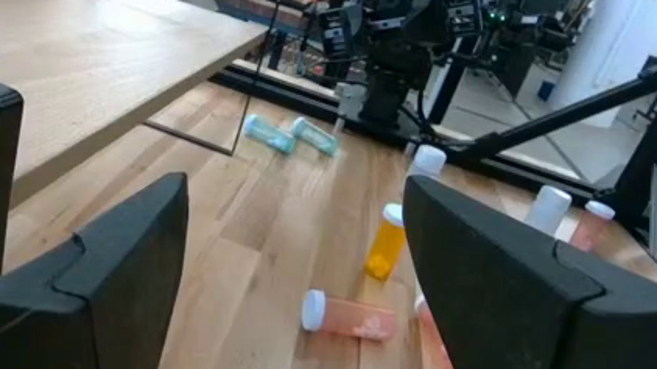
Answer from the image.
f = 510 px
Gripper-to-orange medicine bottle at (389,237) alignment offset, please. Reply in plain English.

The planar move that aligns the end effector with the orange medicine bottle at (389,237) is 10 cm to the right and 18 cm down.

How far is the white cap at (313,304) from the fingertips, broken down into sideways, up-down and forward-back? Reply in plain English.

The displacement from the fingertips to the white cap at (313,304) in the end-effector frame is 3 cm to the right, 18 cm down and 18 cm forward.

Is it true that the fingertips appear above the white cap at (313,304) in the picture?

Yes.

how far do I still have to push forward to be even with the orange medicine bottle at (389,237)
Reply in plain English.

Projected onto the approach axis, the distance from the fingertips to the orange medicine bottle at (389,237) comes to 26 cm.

